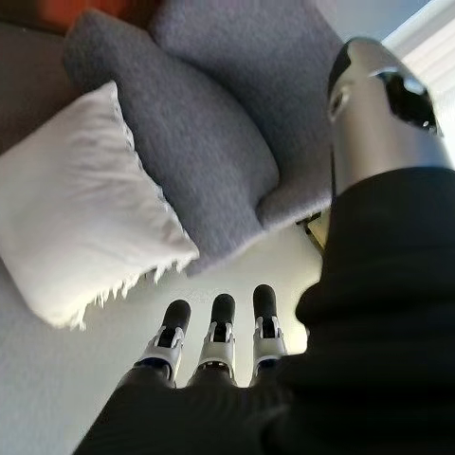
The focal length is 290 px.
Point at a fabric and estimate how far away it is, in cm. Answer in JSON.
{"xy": [78, 222], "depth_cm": 53.0}
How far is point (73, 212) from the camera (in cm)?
52.9
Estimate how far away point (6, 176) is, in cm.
57.3
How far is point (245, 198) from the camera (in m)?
0.745
